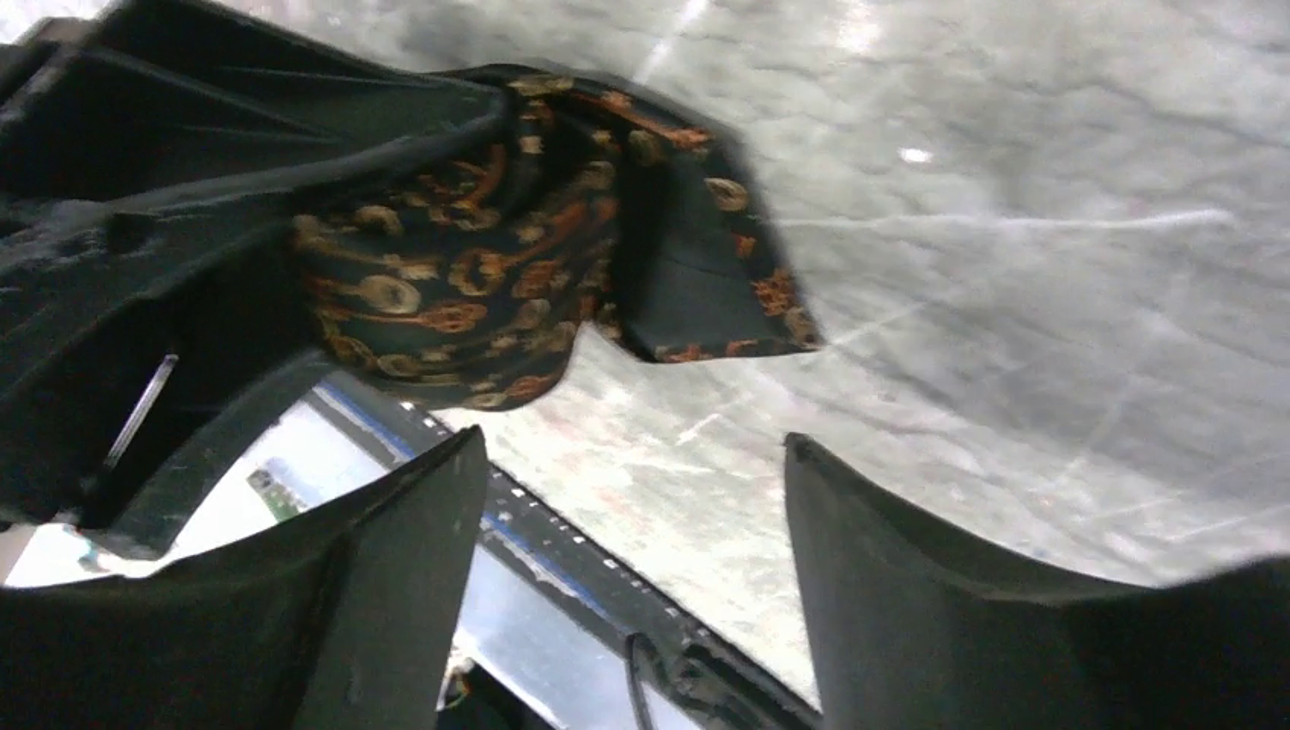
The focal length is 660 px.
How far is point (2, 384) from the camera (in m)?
0.110
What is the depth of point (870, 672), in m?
0.085
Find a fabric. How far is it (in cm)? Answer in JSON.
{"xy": [594, 224], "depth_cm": 15.0}
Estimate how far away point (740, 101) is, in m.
0.134
